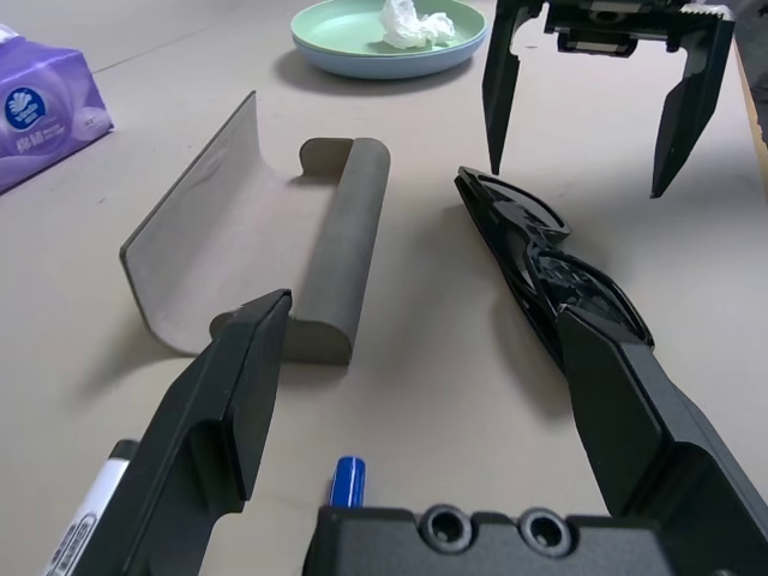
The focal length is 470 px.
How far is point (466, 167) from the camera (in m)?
0.297
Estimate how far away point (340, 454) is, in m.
0.171
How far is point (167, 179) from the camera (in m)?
0.321
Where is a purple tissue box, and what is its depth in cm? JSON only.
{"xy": [54, 114], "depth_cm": 32.6}
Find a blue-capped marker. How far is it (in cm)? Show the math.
Location: (348, 486)
Edge pixels: (332, 480), (364, 483)
Span in the image = sqrt((364 - 332)^2 + (483 - 480)^2) = 32 px
True span ≈ 1.1 cm
Depth = focal length * true span / span in the image = 470 * 1.1 / 32 = 16.2 cm
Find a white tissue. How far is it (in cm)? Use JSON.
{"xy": [406, 30], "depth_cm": 45.2}
